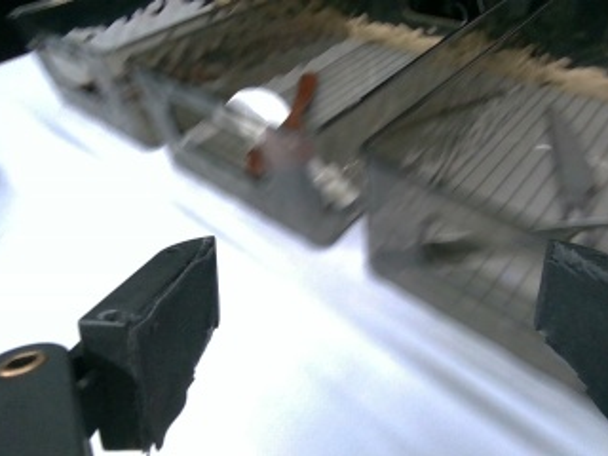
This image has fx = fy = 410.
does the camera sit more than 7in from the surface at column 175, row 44 yes
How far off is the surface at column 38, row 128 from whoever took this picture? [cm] The camera is 37.3cm from the surface at column 38, row 128.
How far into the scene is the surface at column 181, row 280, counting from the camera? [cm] It's about 7.7cm away.
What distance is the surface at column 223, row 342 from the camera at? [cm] It's 19.9cm away.
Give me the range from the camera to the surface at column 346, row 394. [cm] Approximately 17.3cm.
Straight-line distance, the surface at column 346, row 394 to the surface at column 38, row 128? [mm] 353mm or so.
